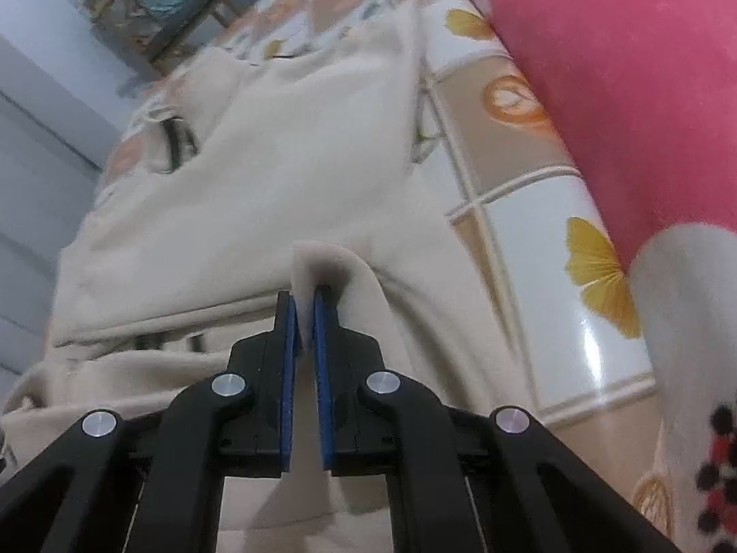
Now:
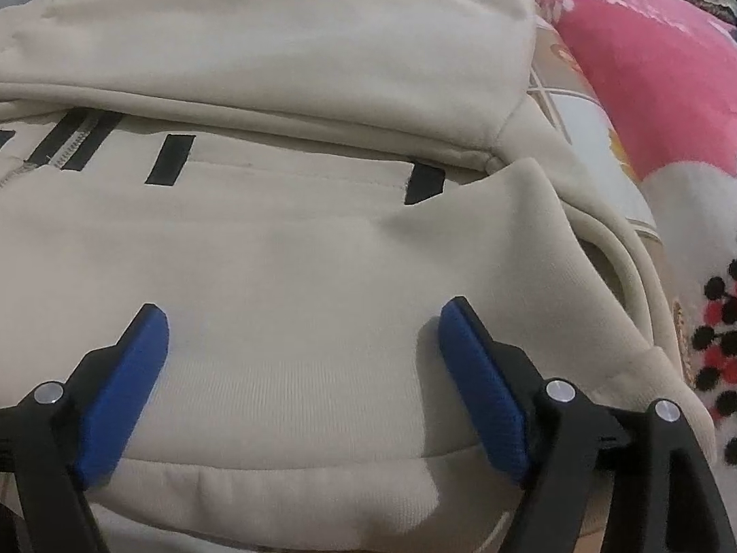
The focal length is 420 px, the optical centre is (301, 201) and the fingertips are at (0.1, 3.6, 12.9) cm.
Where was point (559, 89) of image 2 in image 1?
[499, 186]
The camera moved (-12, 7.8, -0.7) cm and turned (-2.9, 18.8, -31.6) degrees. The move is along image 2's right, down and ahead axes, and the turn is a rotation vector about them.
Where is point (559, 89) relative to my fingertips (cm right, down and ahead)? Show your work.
In image 1: (499, 186)
Lens distortion: too large to triangulate
Estimated depth: about 19.5 cm
Right of the camera: about 14.3 cm
Down from the camera: about -6.2 cm
Offset = (right, down, depth) - fingertips = (14.3, -6.2, 19.5) - (0.1, 3.6, 12.9) = (14.2, -9.8, 6.6) cm
Between the fingers? no
